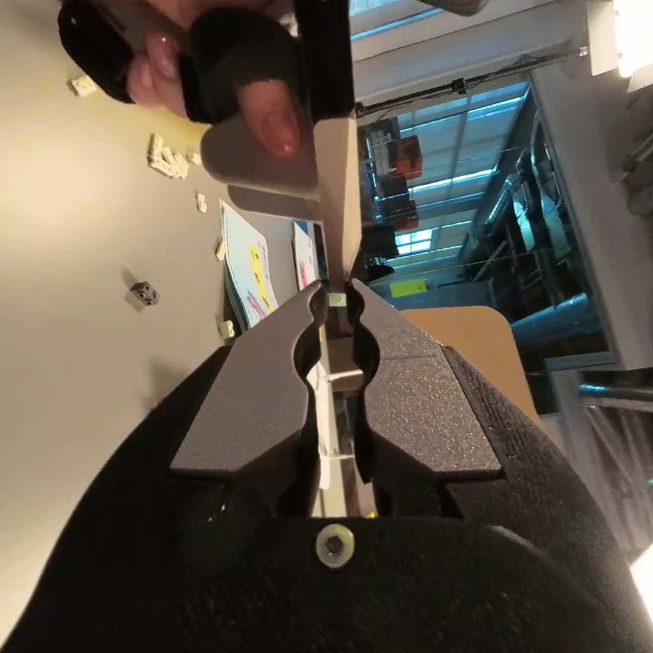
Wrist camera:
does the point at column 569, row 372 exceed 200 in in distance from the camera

no

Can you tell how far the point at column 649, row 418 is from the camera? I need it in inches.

112.8 in

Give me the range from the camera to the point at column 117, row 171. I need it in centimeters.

23.9 cm

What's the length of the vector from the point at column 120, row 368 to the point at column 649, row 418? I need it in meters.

4.050 m

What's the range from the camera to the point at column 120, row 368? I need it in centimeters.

21.9 cm

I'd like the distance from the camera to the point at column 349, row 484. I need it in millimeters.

3889 mm

